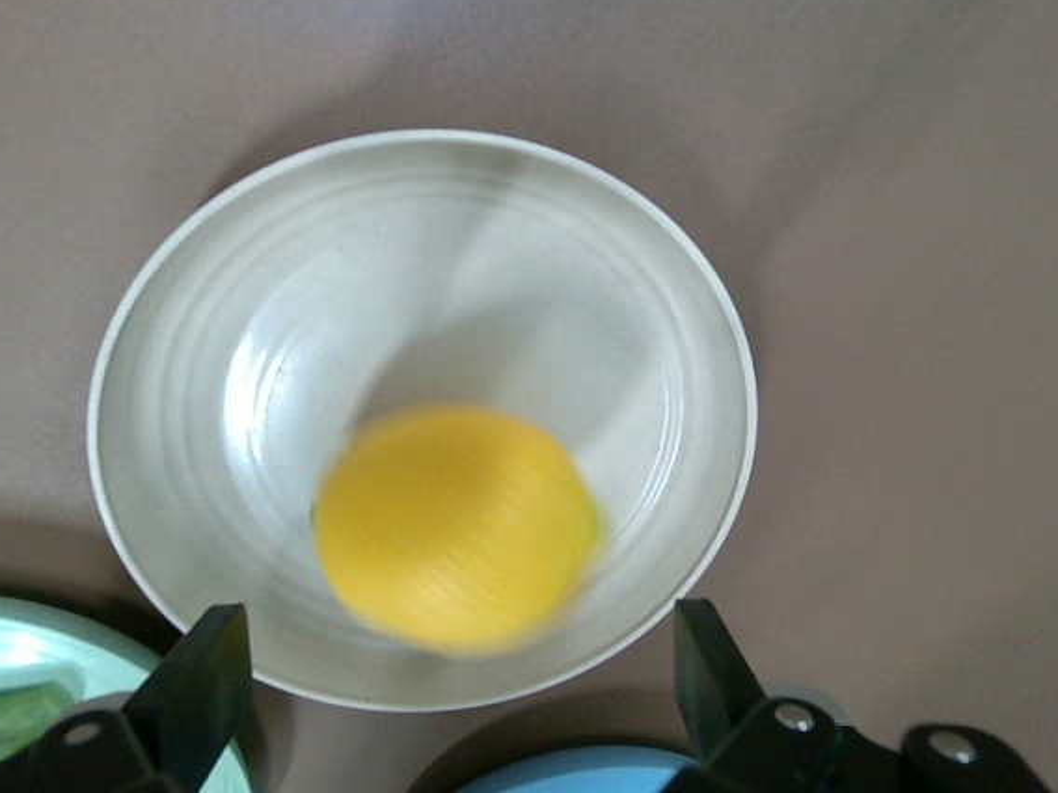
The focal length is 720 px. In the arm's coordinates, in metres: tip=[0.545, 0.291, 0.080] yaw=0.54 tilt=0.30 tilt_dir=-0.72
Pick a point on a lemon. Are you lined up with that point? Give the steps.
Lemon: pixel (455, 514)
Where the gripper would land: (457, 518)
Offset right in the picture ≈ -0.001 m
Offset up in the picture ≈ 0.001 m
Picture right, in the arm's axes = (cos(yaw), sin(yaw)) = (cos(0.54), sin(0.54)) = (0.858, 0.514)
Picture up, in the arm's axes = (-sin(yaw), cos(yaw)) = (-0.514, 0.858)
Move = offset right · picture right + offset up · picture up = -0.001 · (0.858, 0.514) + 0.001 · (-0.514, 0.858) = (-0.001, 0.000) m
Goal = tip + move = (0.545, 0.291) + (-0.001, 0.000) = (0.544, 0.291) m
Length of the move = √((-0.001)² + 0.000²) = 0.001 m
Lined up (within 0.02 m)? 0.001 < 0.02, so yes
